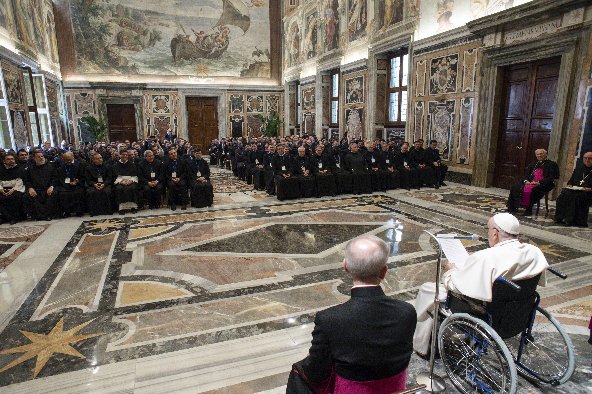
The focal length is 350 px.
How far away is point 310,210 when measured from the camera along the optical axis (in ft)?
24.8

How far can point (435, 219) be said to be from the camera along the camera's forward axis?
21.6 ft

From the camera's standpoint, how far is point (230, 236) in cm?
581

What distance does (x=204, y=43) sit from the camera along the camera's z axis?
65.7 feet

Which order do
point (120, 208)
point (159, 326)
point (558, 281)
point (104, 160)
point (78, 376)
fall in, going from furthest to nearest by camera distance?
point (104, 160)
point (120, 208)
point (558, 281)
point (159, 326)
point (78, 376)

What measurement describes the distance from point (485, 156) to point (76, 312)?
944 cm

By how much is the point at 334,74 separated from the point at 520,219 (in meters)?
12.1

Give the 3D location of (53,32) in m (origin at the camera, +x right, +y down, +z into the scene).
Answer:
(-11.61, -7.89, 16.75)

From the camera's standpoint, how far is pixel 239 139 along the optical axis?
1504 cm

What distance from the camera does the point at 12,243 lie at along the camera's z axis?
558cm

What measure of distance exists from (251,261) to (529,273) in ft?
11.0

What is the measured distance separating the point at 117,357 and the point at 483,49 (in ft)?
32.6

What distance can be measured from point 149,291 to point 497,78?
30.2ft

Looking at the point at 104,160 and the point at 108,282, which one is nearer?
the point at 108,282

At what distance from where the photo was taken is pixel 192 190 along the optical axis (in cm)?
802

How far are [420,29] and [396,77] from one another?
7.36 feet

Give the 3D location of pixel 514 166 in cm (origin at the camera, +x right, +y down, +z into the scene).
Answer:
(556, -78, 891)

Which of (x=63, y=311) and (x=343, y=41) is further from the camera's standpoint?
(x=343, y=41)

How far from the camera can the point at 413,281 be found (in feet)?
13.1

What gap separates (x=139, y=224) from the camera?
6.57 meters

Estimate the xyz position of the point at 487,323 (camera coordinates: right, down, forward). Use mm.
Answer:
(1201, 796, 2193)

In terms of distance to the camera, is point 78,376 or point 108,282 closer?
point 78,376

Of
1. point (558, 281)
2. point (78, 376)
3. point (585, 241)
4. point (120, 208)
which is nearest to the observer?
point (78, 376)
